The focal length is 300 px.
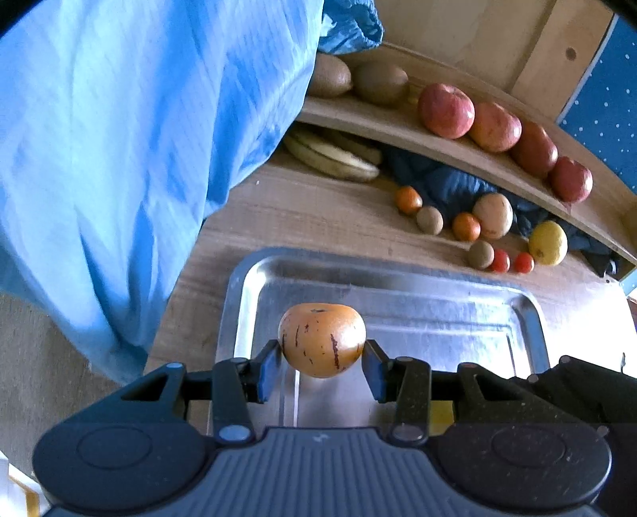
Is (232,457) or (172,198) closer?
(232,457)

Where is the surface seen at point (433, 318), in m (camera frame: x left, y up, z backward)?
(-0.097, -0.037, -0.238)

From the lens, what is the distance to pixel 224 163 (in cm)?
21.4

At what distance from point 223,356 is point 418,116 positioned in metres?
0.31

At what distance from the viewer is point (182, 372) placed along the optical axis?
86mm

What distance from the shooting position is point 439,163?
28.4 cm

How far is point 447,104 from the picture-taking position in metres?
0.24

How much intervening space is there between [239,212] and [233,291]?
9.1 cm

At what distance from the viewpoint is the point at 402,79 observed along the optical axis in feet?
0.85

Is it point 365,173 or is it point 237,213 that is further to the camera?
point 365,173

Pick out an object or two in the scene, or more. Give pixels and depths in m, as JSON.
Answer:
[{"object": "metal tray", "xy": [530, 314], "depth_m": 0.254}, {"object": "wooden worktop", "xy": [303, 211], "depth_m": 0.275}, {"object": "curved shelf", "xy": [382, 125], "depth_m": 0.267}]

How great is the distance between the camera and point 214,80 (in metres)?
0.15

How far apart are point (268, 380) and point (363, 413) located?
0.11m

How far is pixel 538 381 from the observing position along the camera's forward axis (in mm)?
137

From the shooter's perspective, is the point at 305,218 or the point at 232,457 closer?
the point at 232,457

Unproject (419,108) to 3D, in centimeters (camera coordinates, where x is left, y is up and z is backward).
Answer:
(-10.6, 18.0, -26.8)

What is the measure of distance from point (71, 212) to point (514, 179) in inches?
15.89

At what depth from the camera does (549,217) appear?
0.31 metres
